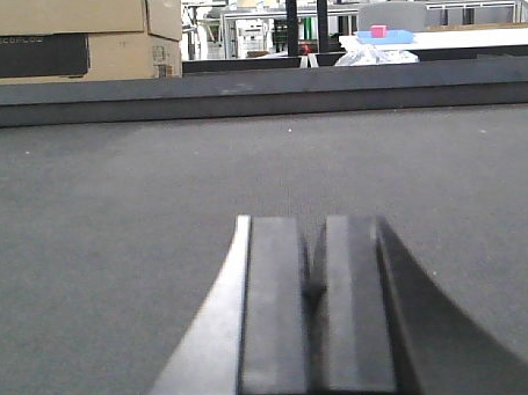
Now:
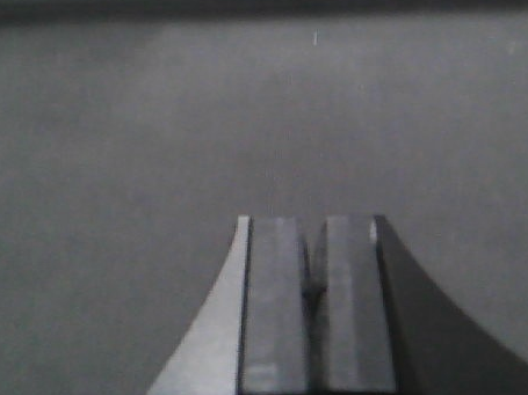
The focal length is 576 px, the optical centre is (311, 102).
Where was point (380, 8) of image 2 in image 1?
[353, 108]
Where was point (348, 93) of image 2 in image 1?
[322, 167]
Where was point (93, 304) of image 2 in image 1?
[28, 344]
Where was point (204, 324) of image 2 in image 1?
on the gripper
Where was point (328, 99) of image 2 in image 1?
[302, 171]
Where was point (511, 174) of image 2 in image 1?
[492, 220]
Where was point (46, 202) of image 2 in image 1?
out of view
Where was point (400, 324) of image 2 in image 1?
on the gripper
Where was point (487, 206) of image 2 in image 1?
[470, 246]
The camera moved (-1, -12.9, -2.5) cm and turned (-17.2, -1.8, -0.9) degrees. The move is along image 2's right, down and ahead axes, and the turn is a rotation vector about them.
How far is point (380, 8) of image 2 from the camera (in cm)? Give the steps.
Match in image 1: (353, 108)
Lens distortion: small
Without the rotation = (353, 108) rotated by (17.2, 1.8, 0.9) degrees = (375, -69)
Parallax in y = -69 - 8 = -77 px
Pixels from centre = -69 - 102 = -171 px
Depth = (focal length * move down - pixels from centre * move ahead) / parallax = (576 * (-12.9) - (-171) * (-2.5)) / (-77) = (-7430.4 - 427.5) / (-77) = -7857.9 / (-77) = 102.1 cm
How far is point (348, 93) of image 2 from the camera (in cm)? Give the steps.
Match in image 1: (322, 167)
Lens distortion: small
Without the rotation = (322, 167) rotated by (17.2, 1.8, 0.9) degrees = (341, -7)
Parallax in y = -7 - 93 = -100 px
Pixels from centre = -7 - 102 = -109 px
Depth = (focal length * move down - pixels from centre * move ahead) / parallax = (576 * (-12.9) - (-109) * (-2.5)) / (-100) = (-7430.4 - 272.5) / (-100) = -7702.9 / (-100) = 77.0 cm
